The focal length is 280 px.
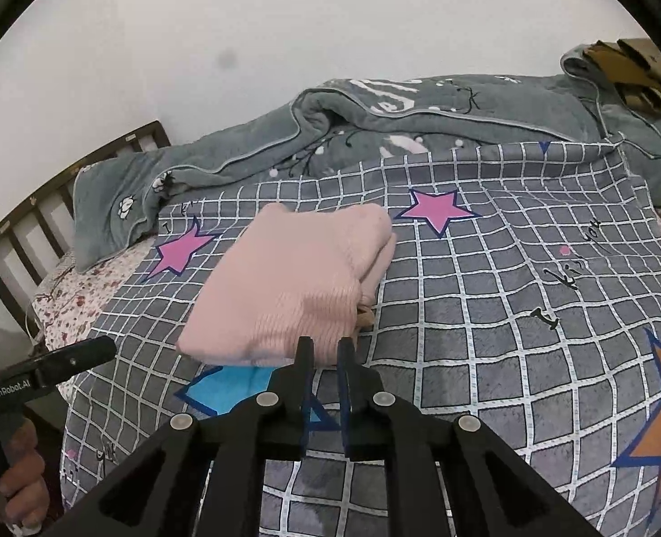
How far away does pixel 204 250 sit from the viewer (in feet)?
1.528

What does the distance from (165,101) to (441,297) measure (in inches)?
50.73

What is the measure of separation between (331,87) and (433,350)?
510 millimetres

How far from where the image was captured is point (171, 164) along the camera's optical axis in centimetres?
63.9

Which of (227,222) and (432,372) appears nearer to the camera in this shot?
(432,372)

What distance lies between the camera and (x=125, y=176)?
0.660m

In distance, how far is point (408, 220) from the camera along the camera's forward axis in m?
0.382

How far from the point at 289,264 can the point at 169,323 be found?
0.199m

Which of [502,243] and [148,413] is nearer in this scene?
[148,413]

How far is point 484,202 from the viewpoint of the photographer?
14.66 inches

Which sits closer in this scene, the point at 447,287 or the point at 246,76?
the point at 447,287

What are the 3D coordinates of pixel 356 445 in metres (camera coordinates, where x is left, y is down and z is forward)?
(-0.007, 0.048, 0.064)

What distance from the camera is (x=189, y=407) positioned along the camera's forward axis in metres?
0.219

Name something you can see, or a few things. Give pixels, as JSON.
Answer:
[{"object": "wooden headboard", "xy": [49, 193]}]

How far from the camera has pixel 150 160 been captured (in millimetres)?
708

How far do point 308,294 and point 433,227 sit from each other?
0.746 feet

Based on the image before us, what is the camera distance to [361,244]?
277mm

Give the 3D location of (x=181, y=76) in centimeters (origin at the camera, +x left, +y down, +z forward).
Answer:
(59.5, -78.3, 80.5)
